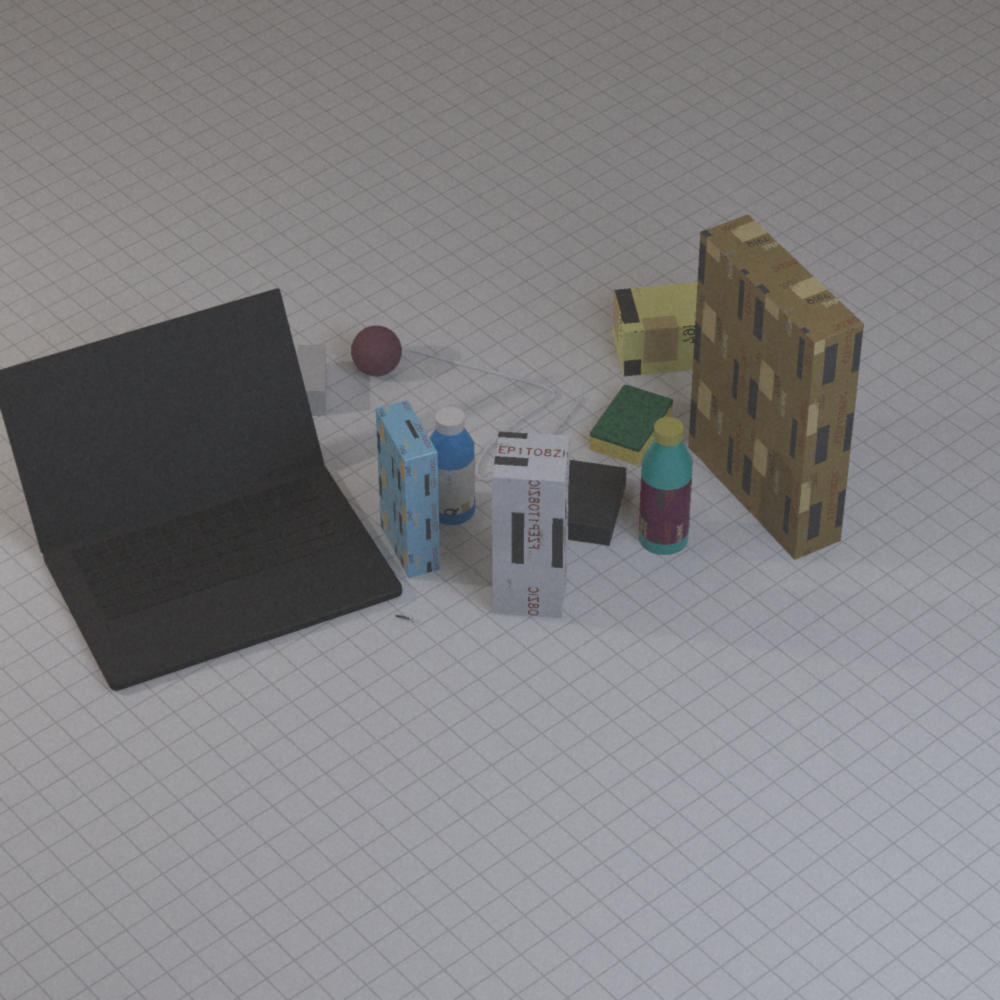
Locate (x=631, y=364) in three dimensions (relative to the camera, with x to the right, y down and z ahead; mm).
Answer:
(146, -151, 3217)

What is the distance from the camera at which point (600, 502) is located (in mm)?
3039

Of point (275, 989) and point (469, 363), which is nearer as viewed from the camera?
point (275, 989)

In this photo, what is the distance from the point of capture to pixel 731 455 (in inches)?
120.30

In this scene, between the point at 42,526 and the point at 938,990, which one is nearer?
the point at 938,990

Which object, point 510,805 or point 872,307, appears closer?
point 510,805

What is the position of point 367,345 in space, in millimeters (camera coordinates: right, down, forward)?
(-146, -170, 3192)

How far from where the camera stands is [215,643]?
114.58 inches

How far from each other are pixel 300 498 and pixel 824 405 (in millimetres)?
574

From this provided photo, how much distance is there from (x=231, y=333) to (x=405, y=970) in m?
0.76

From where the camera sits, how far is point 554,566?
9.520 feet

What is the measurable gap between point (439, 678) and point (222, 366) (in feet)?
1.40

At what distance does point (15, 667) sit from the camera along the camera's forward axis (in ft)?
9.53

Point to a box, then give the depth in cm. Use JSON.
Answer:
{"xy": [655, 328], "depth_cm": 318.9}

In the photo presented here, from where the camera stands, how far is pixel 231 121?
11.768 feet

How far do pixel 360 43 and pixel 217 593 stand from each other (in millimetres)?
1018

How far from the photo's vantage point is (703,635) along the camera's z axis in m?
2.93

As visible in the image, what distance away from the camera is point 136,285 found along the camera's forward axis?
131.89 inches
